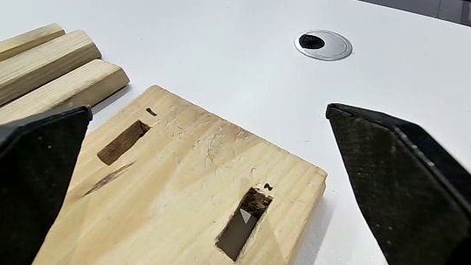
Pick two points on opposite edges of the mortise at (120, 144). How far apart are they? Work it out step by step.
Physical size ≈ 3.5 cm
Edges: (102, 160), (145, 124)
Size in pixels = √((145 - 102)² + (160 - 124)²) = 56 px
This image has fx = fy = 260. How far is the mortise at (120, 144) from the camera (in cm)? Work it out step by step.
Distance from the camera = focal length × physical size / size in pixels = 260 × 3.5 / 56 = 16.2 cm
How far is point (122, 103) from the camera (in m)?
0.232
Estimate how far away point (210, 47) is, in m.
0.291
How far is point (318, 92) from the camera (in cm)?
23.2
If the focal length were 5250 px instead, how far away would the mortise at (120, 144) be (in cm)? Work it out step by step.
Distance from the camera = focal length × physical size / size in pixels = 5250 × 3.5 / 56 = 328.1 cm
